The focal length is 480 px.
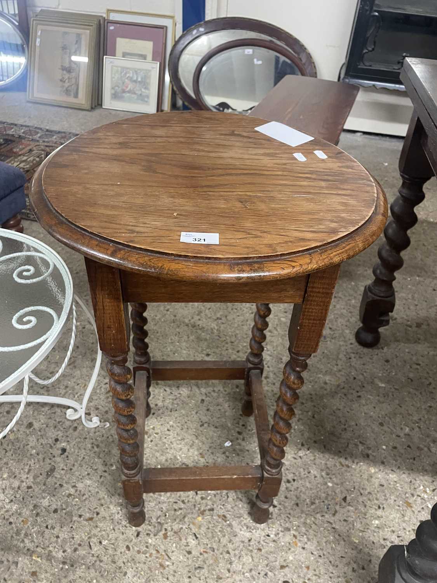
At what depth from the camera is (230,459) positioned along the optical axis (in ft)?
4.57

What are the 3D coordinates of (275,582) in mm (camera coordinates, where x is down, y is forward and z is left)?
(693, 1136, -137)

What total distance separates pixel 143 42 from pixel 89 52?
15.7 inches

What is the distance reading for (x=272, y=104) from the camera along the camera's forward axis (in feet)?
6.49

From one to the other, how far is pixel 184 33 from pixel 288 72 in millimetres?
723

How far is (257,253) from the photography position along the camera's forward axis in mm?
711

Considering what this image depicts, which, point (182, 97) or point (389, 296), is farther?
point (182, 97)

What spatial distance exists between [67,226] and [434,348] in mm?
1506

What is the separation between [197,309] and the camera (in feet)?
6.29

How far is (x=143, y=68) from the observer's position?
3393mm

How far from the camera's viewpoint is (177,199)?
2.74ft

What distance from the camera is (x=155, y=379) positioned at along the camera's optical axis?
1.43m

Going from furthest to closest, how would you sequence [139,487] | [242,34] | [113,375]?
[242,34] → [139,487] → [113,375]

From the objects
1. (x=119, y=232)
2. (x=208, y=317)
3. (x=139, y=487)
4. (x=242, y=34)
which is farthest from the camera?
(x=242, y=34)

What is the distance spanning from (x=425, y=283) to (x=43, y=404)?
5.33ft

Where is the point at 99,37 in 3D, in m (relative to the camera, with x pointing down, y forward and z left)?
(-1.83, 3.43, 0.86)

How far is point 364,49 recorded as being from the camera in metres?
2.92

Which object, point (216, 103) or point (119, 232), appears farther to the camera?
point (216, 103)

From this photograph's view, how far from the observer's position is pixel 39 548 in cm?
117

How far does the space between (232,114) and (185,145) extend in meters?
0.25

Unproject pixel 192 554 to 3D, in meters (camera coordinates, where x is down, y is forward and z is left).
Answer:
(0.65, 1.18, 0.06)

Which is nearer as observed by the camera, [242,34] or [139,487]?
[139,487]

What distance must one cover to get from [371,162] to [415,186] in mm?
1653
